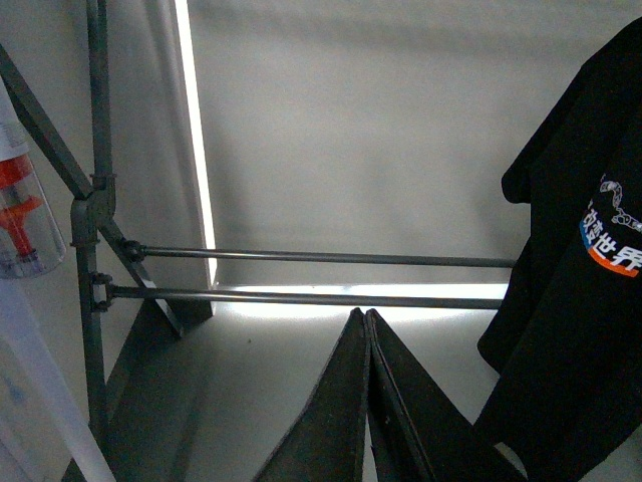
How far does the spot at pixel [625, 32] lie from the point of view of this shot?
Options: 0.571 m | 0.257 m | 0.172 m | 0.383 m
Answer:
0.571 m
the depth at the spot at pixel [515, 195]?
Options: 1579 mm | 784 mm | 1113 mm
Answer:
784 mm
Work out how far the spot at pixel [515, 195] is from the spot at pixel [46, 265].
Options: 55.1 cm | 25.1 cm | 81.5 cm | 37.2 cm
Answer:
81.5 cm
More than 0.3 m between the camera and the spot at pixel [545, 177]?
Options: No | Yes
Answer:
Yes
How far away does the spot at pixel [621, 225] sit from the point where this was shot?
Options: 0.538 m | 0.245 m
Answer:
0.538 m
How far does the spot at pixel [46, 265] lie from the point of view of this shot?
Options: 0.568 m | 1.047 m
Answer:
0.568 m
